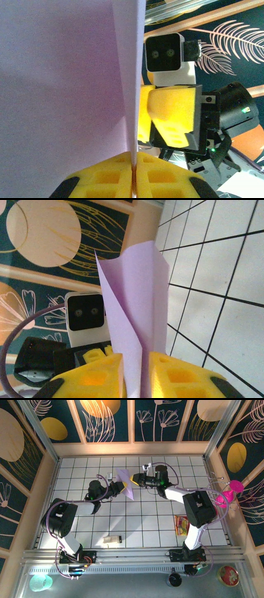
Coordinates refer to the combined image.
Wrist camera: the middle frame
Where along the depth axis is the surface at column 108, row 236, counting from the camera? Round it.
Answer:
0.65 meters
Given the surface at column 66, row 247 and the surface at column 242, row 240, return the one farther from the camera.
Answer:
The surface at column 66, row 247
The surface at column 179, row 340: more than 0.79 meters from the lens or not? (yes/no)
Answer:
No
